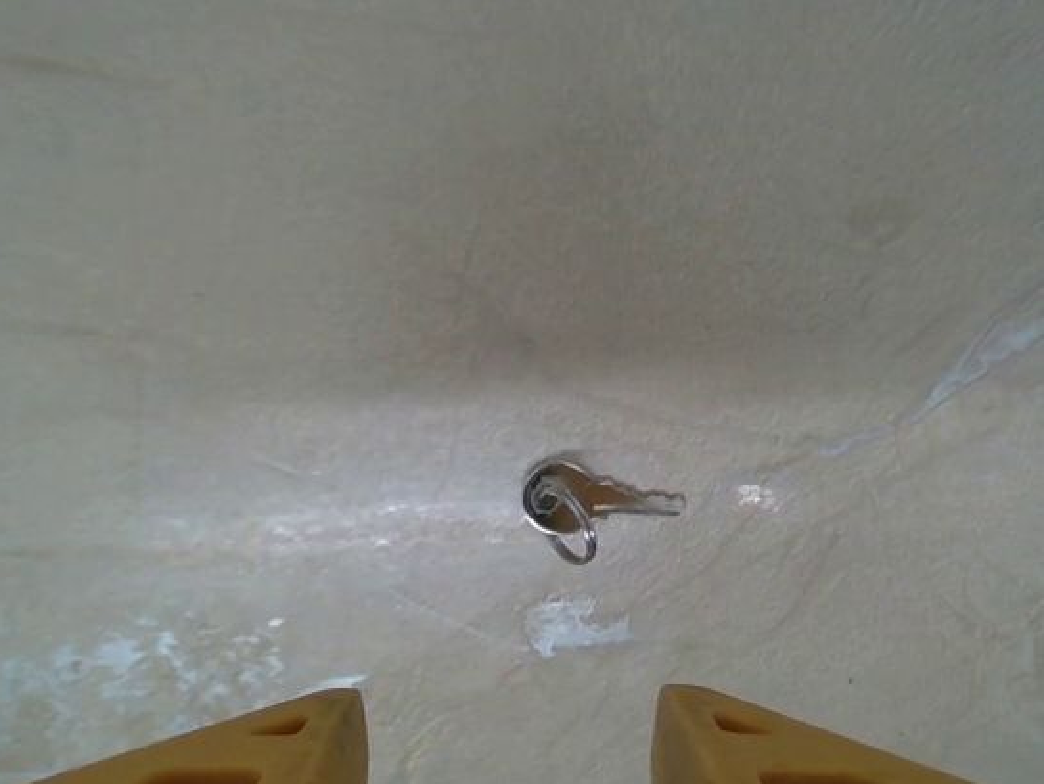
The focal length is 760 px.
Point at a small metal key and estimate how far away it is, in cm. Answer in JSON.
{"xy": [592, 501], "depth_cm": 14.5}
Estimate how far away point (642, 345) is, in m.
0.13
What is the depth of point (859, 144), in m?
0.12
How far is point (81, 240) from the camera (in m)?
0.13
